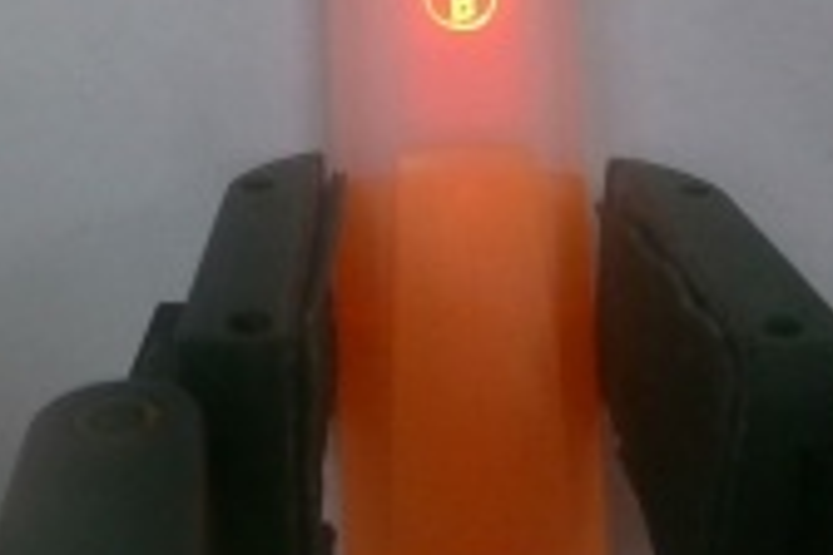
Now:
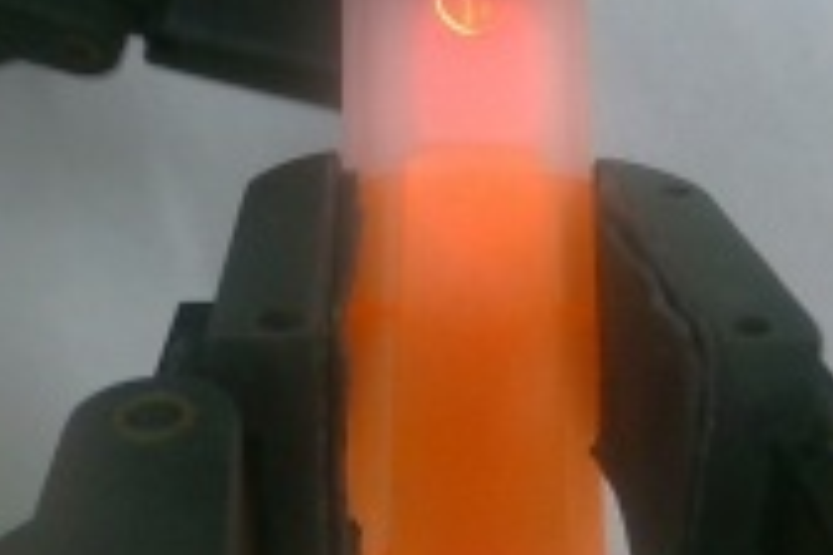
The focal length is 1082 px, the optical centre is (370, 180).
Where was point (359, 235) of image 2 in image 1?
moved
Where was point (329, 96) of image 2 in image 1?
moved
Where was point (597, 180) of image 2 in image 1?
moved
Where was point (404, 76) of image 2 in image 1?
moved
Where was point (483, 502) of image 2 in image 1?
moved
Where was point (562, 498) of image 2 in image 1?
moved
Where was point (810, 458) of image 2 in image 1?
on the gripper
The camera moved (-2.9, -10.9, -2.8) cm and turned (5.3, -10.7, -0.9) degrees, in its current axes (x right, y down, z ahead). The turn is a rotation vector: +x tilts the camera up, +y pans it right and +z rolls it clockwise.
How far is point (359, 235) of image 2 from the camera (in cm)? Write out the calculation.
Match in image 1: it moved, so can't triangulate
Depth by eye ~ 8.7 cm
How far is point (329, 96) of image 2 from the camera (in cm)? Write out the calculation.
Match in image 1: it moved, so can't triangulate
Depth by eye ~ 11.9 cm
